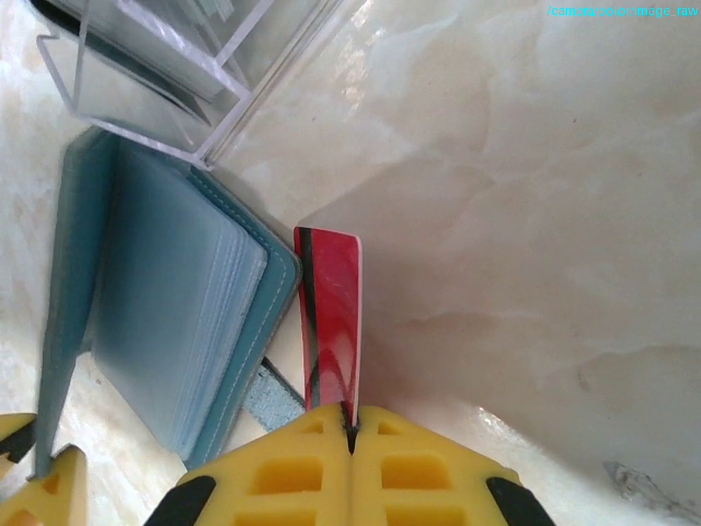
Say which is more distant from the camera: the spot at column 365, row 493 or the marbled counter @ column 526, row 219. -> marbled counter @ column 526, row 219
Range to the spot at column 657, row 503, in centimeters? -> 8
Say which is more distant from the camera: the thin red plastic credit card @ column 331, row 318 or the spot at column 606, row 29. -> thin red plastic credit card @ column 331, row 318
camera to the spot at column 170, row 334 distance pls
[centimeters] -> 14
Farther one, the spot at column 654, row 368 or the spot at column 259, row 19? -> spot at column 259, row 19
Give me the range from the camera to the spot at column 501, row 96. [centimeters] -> 9
